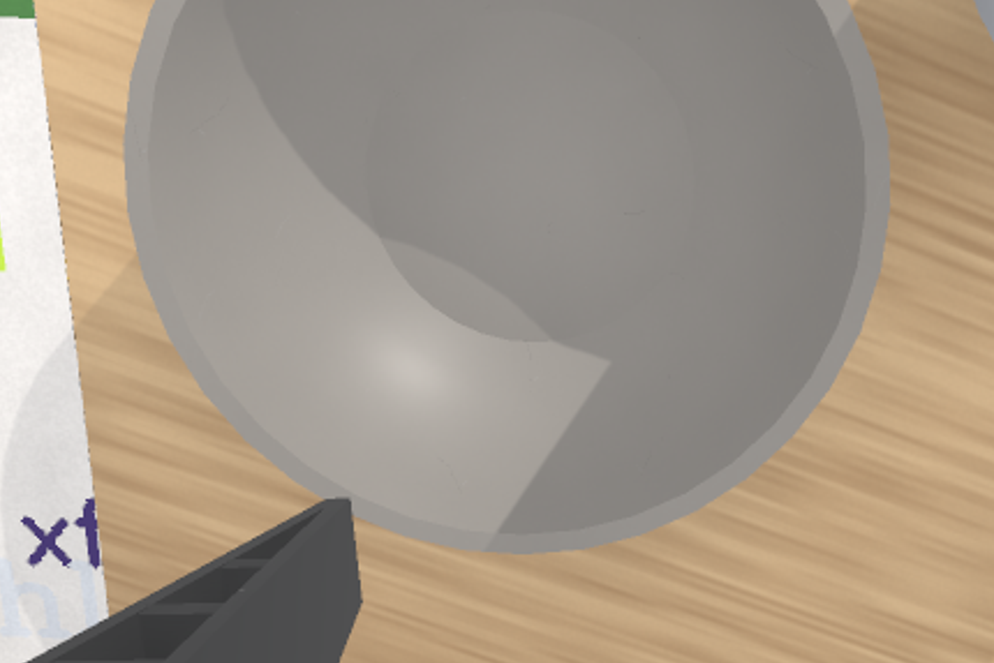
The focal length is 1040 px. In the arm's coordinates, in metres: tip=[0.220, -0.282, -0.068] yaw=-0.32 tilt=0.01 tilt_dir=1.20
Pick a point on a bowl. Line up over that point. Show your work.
Bowl: at (507, 174)
Going straight down, the gripper lands at: (708, 473)
Offset right in the picture ≈ -0.028 m
Offset up in the picture ≈ 0.037 m
Picture right, in the arm's axes = (cos(yaw), sin(yaw)) = (cos(-0.32), sin(-0.32)) = (0.949, -0.315)
Picture up, in the arm's axes = (-sin(yaw), cos(yaw)) = (0.315, 0.949)
Move = offset right × picture right + offset up × picture up = -0.028 × (0.949, -0.315) + 0.037 × (0.315, 0.949) = (-0.015, 0.044) m
Target = tip + move = (0.220, -0.282) + (-0.015, 0.044) = (0.205, -0.238) m
Distance to move = √((-0.015)² + 0.044²) = 0.046 m
Lined up already (within 0.02 m)? 0.046 ≥ 0.02, so no
